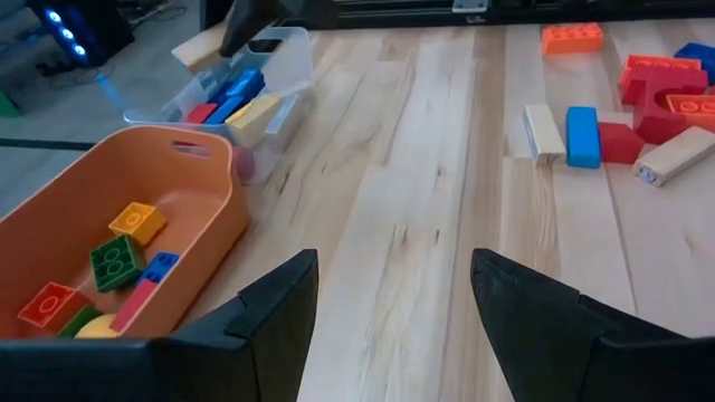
Q1. Asked which side of the green block @ (117, 262) the small red block @ (621, 143) is on, which answer would be a lie, right or left?
A1. left

Q2. Suppose a grasp at the current spot misses the small red block @ (621, 143). Seen from the camera, which side of the empty grasp is the small red block @ (621, 143) on, right or left?
A2. right

Q3. If you convert top-origin pixel y to y-up coordinates using y' = height - y, which has the smaller y', the small red block @ (621, 143) or the green block @ (117, 262)?
A3. the green block

